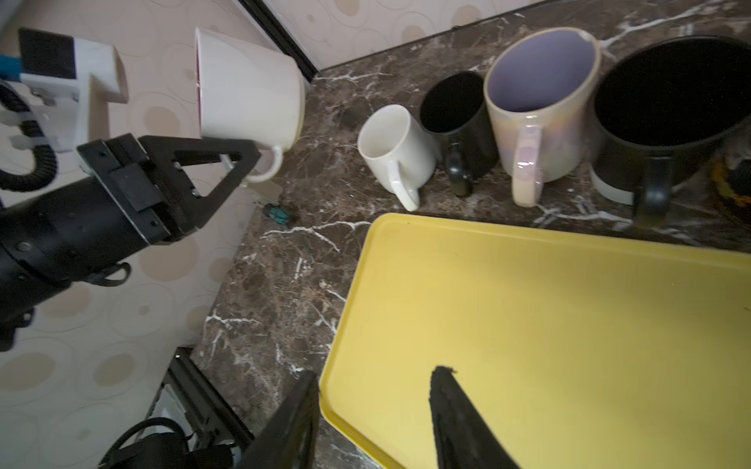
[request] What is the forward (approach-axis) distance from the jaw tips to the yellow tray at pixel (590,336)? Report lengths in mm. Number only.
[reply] 107
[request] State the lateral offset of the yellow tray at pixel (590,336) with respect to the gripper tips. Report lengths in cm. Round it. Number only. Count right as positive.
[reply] 20
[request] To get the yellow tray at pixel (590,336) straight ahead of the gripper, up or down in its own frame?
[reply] down
